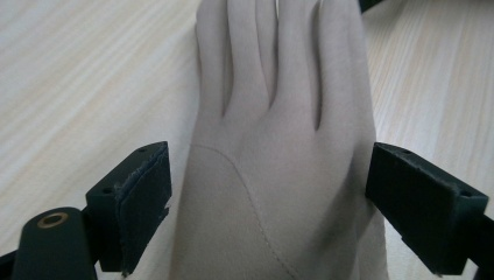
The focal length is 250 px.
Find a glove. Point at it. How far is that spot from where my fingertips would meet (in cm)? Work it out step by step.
Where the fingertips would meet: pixel (270, 154), depth ≈ 11.2 cm
Glove: pixel (274, 88), depth ≈ 14.2 cm
Ahead = object depth − fingertip depth = 14.2 − 11.2 = 3.0 cm
Right of the fingertips ≈ 0.5 cm
Down from the fingertips ≈ -3.6 cm
Straight-line distance = √(ahead² + right² + down²) = √(3.0² + 0.5² + (-3.6)²) = 4.7 cm
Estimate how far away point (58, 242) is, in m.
0.054
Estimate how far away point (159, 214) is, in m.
0.086
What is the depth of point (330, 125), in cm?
12.0
